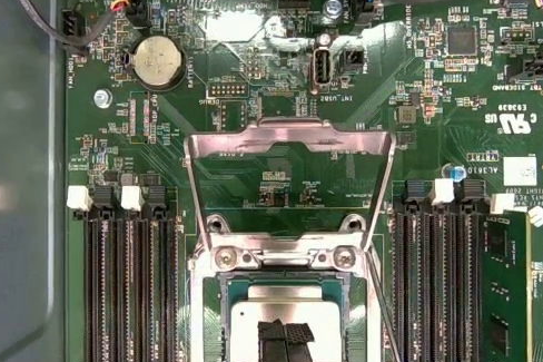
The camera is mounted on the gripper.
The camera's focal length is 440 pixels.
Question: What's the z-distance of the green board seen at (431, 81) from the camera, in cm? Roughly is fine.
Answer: Around 18 cm

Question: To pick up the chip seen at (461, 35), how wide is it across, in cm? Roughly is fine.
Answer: Around 1 cm

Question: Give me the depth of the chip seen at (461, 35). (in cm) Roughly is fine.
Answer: Around 18 cm

